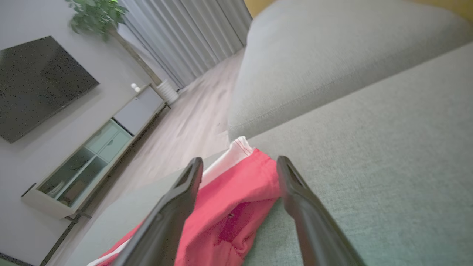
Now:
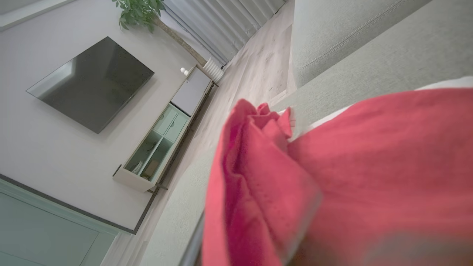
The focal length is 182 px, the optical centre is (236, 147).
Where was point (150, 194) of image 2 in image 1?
[68, 222]
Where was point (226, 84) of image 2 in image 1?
[179, 108]
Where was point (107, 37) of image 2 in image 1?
[49, 36]
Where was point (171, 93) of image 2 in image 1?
[115, 108]
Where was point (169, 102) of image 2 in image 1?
[111, 117]
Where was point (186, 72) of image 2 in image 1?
[137, 89]
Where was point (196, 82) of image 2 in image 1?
[147, 101]
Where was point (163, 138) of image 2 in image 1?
[96, 157]
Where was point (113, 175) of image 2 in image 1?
[22, 195]
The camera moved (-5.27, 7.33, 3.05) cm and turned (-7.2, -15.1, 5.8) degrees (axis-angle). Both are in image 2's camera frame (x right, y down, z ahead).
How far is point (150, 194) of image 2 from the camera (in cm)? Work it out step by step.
Match in image 1: (68, 222)
Lens distortion: too large to triangulate
Depth by eye ≈ 204.3 cm
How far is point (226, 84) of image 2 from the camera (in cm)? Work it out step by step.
Match in image 1: (179, 108)
Lens distortion: small
Corrected for the turn = (179, 108) rotated by (7.2, 15.1, -5.8) degrees = (223, 89)
Shift in y = 89 − 84 = 5 px, too small to triangulate
Depth by eye ≈ 265.7 cm
